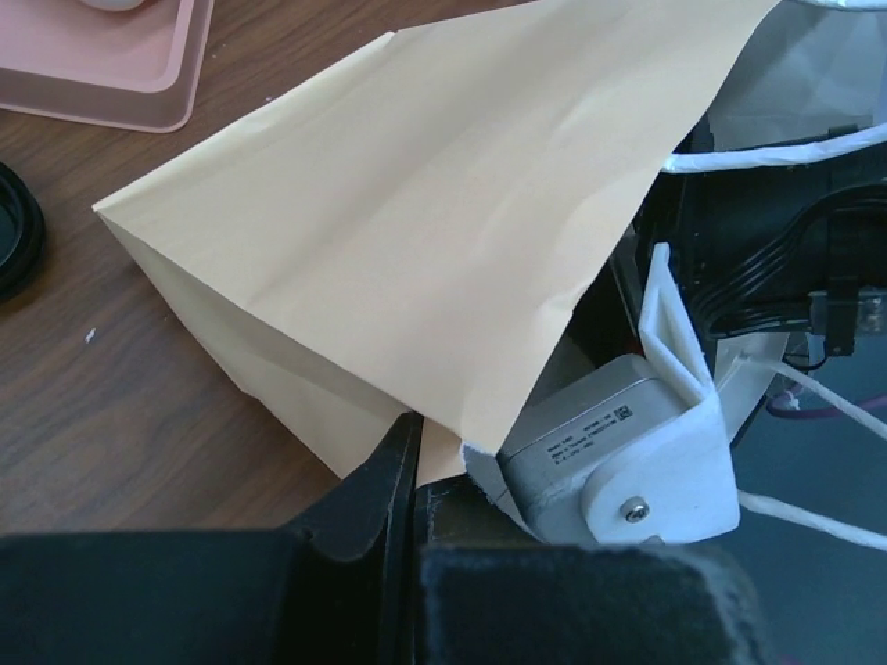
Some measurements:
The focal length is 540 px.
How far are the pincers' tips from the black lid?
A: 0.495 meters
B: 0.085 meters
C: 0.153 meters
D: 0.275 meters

D

